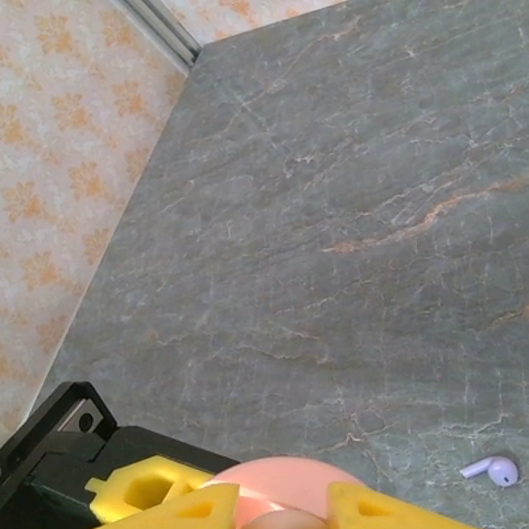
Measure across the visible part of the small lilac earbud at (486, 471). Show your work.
Actual size ≈ 3.2 cm
Endpoints: (461, 471), (517, 471)
Apparent size = 517 − 461 = 56 px
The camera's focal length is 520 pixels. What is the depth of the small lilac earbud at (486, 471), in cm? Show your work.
Depth = focal length × actual size ÷ apparent size = 520 × 3.2 ÷ 56 = 29.7 cm
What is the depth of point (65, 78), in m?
0.691
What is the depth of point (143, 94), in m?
0.777
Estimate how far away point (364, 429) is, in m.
0.366
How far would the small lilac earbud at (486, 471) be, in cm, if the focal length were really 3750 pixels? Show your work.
Depth = focal length × actual size ÷ apparent size = 3750 × 3.2 ÷ 56 = 214.3 cm
